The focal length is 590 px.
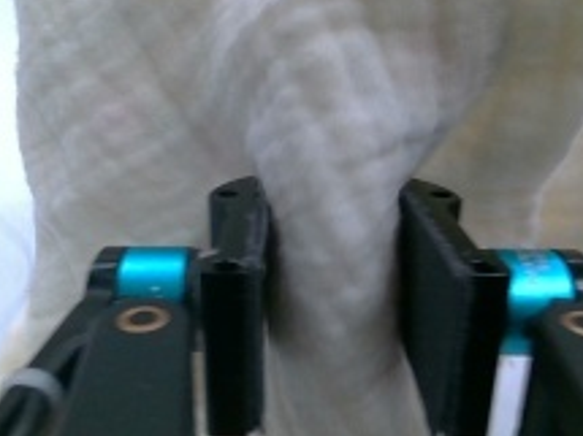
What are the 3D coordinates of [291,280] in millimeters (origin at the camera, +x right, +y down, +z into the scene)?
(0, 10, 93)

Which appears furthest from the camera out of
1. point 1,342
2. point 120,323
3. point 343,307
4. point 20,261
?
point 20,261

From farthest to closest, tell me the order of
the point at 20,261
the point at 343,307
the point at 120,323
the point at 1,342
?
the point at 20,261
the point at 1,342
the point at 343,307
the point at 120,323

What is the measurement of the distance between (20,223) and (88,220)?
88 mm

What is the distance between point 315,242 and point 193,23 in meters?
0.05

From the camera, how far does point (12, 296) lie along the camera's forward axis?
0.596 feet

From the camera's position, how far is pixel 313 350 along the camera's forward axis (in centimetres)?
9.3

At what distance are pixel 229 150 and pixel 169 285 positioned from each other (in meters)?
0.04

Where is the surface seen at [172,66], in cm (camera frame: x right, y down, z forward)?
(-2.4, -3.1, 11.9)

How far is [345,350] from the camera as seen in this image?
0.09 m

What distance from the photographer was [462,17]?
0.309 ft

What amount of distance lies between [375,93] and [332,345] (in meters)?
0.04

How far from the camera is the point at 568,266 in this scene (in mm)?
80

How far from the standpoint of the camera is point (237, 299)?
0.238 feet

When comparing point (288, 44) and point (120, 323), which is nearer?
point (120, 323)

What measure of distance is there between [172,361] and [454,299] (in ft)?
0.12

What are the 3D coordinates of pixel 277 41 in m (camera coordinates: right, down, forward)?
(-0.002, -0.028, 0.094)

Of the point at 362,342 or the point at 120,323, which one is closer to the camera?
the point at 120,323

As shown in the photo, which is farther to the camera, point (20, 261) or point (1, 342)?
point (20, 261)

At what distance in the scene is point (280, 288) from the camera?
3.69 inches

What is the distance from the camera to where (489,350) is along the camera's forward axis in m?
0.07

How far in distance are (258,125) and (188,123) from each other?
2.7 centimetres

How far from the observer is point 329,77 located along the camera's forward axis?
9.2 cm
